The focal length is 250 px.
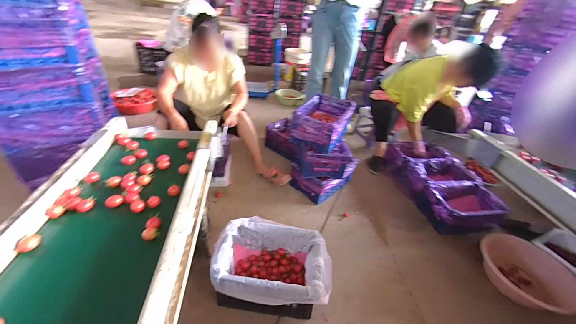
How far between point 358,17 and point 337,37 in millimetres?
180

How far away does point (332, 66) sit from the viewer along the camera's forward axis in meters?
2.05

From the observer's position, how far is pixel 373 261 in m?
1.18

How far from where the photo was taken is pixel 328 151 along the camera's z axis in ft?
4.28

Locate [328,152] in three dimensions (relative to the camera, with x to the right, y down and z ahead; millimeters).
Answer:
(218, -50, 1312)

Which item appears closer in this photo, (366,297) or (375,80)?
(366,297)

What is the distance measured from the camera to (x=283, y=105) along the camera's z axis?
2.73m

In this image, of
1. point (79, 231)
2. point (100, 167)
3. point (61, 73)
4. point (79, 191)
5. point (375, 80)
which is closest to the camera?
point (79, 231)

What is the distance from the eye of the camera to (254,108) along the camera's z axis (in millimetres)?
2500

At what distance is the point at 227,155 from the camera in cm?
155.5

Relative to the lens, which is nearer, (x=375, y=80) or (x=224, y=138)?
(x=224, y=138)

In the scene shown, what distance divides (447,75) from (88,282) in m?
2.14

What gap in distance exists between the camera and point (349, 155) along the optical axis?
1.31m

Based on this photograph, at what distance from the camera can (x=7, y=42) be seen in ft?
2.91

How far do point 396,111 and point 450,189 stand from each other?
26.71 inches

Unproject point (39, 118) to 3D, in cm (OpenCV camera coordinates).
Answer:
(-105.3, -18.3, 103.8)

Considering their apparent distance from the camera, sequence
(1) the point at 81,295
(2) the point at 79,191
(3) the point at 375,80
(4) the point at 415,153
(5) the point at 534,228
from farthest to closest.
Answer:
(3) the point at 375,80, (4) the point at 415,153, (5) the point at 534,228, (2) the point at 79,191, (1) the point at 81,295

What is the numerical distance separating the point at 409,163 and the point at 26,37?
2.03m

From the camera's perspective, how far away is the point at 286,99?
269.6 cm

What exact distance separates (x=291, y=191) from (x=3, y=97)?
1.33 meters

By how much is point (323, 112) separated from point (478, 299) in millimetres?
1282

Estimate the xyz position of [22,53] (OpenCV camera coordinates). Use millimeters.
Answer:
(-984, -401, 908)

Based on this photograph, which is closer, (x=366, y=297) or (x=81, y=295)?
(x=81, y=295)
